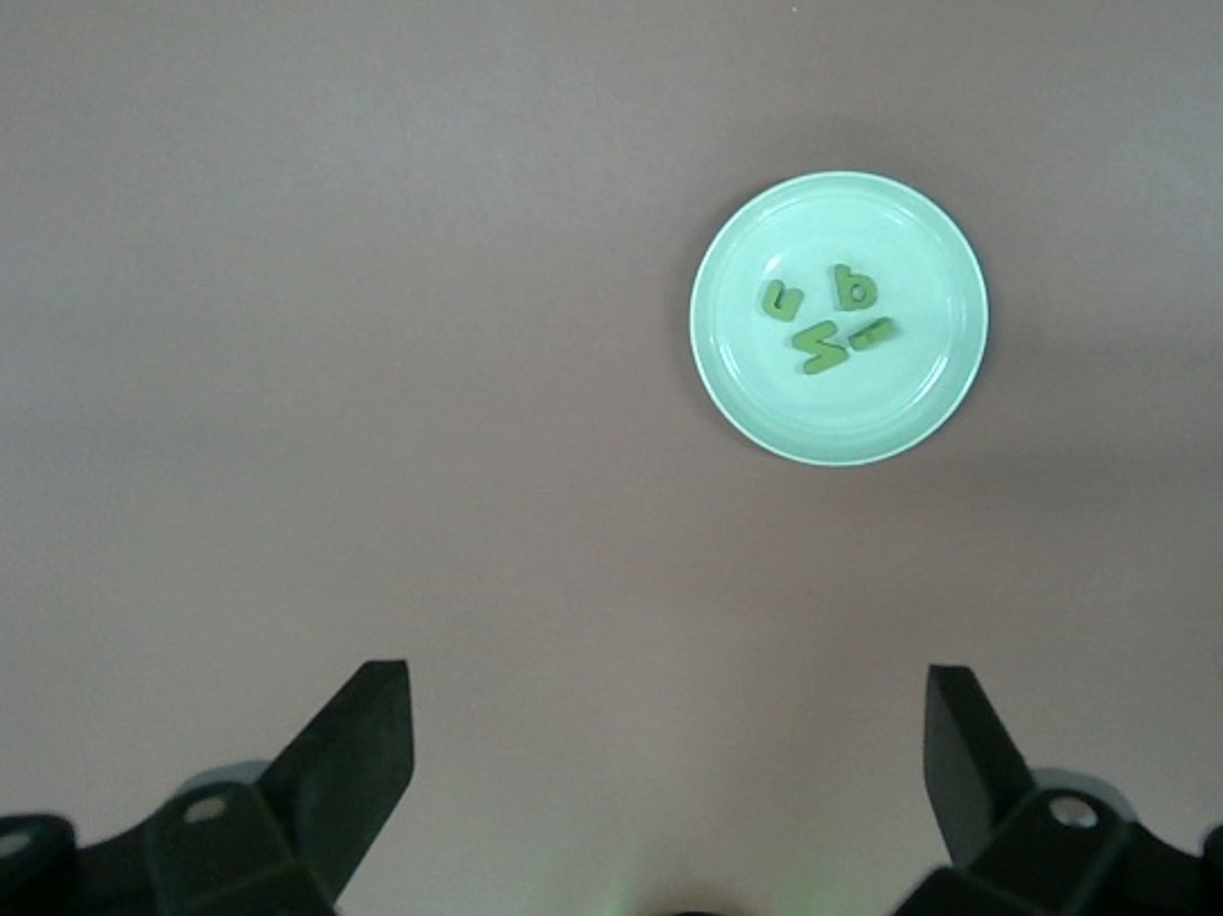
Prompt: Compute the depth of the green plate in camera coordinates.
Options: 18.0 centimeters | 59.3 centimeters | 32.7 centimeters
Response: 59.3 centimeters

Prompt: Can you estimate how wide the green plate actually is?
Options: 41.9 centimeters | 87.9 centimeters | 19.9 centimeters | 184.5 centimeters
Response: 19.9 centimeters

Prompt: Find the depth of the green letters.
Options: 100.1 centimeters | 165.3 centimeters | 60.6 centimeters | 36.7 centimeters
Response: 60.6 centimeters

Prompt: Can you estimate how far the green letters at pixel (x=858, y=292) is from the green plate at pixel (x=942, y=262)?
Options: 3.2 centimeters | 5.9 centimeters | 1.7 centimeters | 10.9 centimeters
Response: 5.9 centimeters

